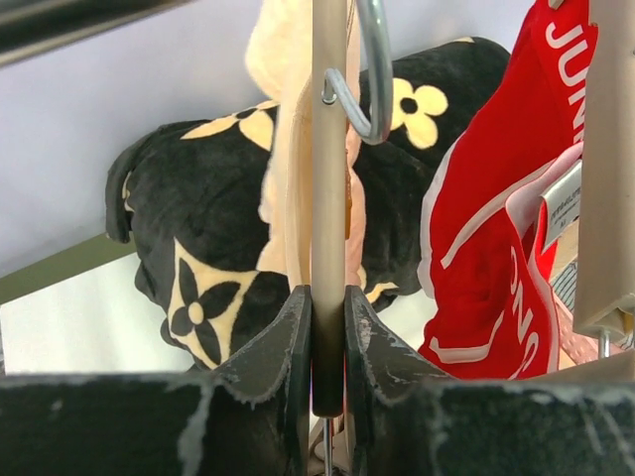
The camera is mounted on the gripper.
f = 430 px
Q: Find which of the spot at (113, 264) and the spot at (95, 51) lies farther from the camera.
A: the spot at (113, 264)
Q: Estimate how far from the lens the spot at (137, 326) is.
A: approximately 23.9 inches
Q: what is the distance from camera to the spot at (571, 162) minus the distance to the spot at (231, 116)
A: approximately -14.3 inches
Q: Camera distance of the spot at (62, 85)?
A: approximately 18.8 inches
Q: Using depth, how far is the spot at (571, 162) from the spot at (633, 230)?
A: approximately 3.6 inches
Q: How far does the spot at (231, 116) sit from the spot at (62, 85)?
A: approximately 7.4 inches
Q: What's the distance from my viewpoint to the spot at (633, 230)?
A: approximately 4.4 inches
